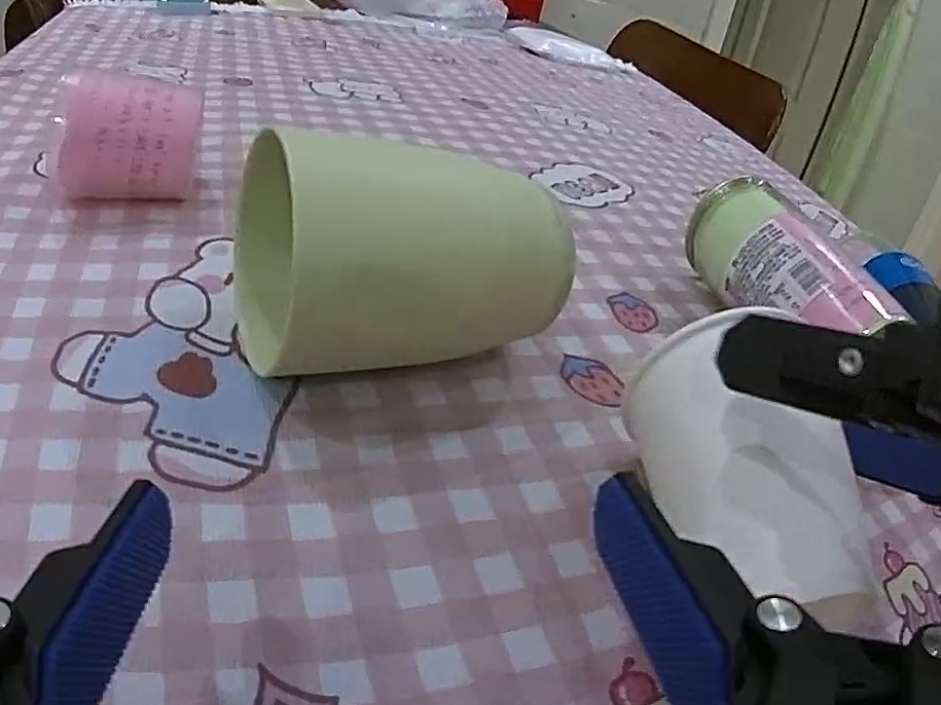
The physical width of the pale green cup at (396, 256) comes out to 6.8 cm.
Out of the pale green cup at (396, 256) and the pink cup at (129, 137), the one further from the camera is the pink cup.
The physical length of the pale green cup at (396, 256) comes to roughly 12.0 cm.
